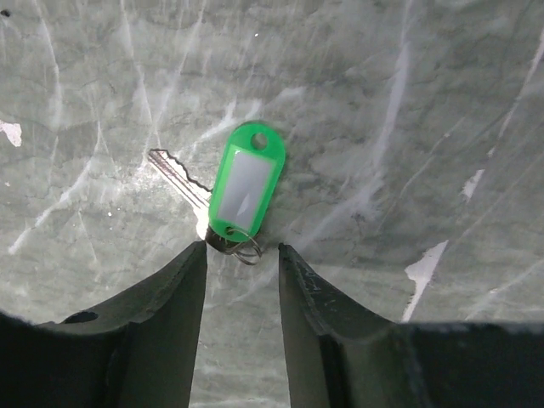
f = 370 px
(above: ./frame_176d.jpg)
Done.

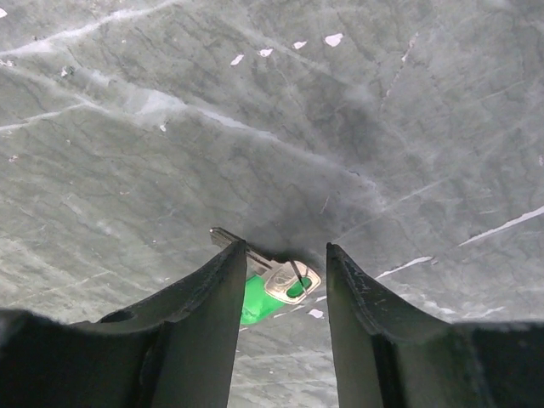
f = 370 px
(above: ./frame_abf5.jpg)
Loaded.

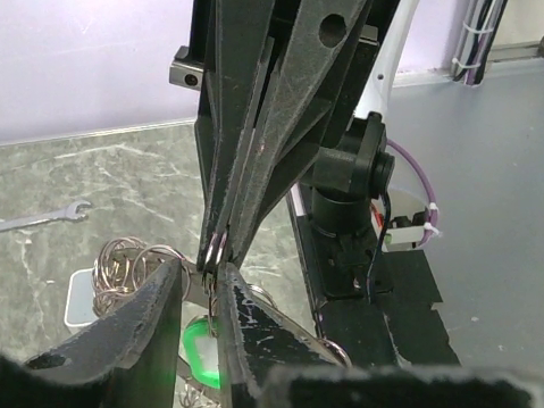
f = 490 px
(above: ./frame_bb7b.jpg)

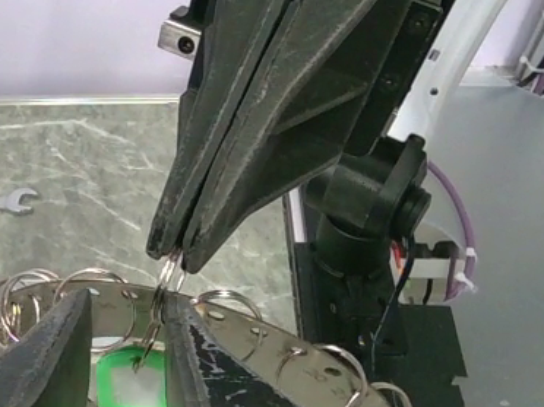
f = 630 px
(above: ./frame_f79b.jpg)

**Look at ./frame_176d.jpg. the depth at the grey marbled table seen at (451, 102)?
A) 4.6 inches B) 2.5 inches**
A)

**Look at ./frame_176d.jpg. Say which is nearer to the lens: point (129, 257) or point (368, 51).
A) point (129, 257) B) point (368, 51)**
B)

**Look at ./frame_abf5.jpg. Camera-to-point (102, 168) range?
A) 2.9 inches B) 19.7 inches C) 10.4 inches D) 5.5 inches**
D)

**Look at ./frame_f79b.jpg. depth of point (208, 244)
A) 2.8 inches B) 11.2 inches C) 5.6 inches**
C)

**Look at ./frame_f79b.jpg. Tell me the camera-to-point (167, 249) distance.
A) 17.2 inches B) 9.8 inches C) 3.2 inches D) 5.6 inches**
D)

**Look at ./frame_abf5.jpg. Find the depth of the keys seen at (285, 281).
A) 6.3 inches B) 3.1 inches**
A)

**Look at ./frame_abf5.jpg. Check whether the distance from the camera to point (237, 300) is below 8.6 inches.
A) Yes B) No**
A)

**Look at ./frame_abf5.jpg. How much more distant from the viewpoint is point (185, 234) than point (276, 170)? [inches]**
0.8 inches.

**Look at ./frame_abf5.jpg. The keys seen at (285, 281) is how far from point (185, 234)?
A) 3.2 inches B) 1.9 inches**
B)

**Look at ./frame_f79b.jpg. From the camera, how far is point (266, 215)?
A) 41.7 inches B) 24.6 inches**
B)

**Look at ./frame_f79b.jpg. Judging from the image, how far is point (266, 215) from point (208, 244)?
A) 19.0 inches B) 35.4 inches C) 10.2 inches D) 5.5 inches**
A)

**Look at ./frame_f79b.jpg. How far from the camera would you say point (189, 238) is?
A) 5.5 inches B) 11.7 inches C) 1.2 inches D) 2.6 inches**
A)

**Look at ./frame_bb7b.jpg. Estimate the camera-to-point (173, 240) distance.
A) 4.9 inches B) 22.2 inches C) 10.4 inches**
B)

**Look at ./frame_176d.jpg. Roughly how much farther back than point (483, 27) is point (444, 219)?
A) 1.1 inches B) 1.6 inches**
A)

